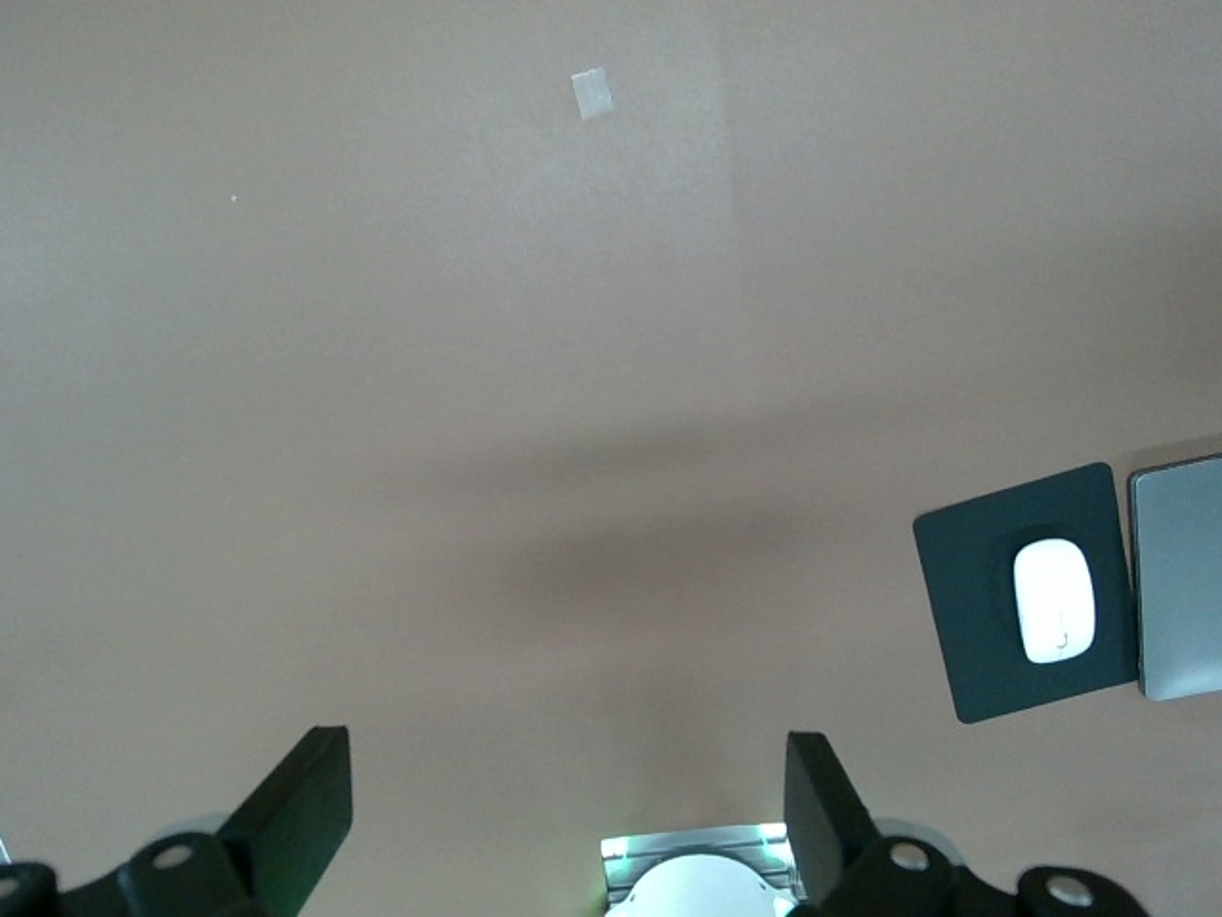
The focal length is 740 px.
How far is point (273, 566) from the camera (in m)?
0.630
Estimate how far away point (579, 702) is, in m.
0.656
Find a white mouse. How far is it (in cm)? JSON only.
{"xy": [1054, 591], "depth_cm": 59.6}
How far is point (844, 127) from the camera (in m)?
0.526
